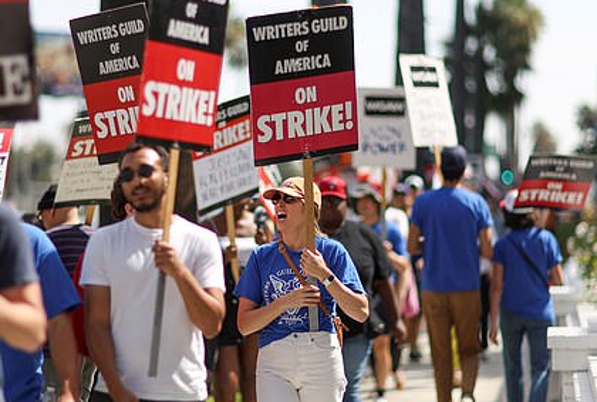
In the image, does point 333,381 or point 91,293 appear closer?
point 91,293

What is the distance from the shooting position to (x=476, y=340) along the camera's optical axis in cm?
1236

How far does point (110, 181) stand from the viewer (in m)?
9.44

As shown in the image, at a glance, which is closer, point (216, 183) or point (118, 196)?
point (118, 196)

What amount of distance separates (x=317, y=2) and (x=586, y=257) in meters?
5.61

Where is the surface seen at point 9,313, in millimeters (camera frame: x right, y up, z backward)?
(-896, -348, -4909)

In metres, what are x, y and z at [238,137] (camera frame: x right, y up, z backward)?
(-0.40, 0.43, -10.59)

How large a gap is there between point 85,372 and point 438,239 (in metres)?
3.29

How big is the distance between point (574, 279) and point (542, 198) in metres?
8.08

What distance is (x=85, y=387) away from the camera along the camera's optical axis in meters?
10.0

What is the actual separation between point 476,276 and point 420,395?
3.85m

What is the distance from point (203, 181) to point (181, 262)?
4.09 m

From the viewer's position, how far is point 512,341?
12633 mm

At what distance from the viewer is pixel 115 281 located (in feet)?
20.8

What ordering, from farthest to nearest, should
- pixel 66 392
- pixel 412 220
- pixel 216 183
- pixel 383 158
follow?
1. pixel 383 158
2. pixel 412 220
3. pixel 216 183
4. pixel 66 392

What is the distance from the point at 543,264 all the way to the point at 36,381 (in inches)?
268

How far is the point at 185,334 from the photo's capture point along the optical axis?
6.35 meters

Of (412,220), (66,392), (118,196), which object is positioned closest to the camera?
(66,392)

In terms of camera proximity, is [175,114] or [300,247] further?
[300,247]

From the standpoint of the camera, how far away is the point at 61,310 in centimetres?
620

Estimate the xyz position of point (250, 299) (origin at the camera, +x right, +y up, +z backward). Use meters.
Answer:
(-0.23, -0.48, -7.81)

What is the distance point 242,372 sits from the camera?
460 inches

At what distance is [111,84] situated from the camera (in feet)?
28.2
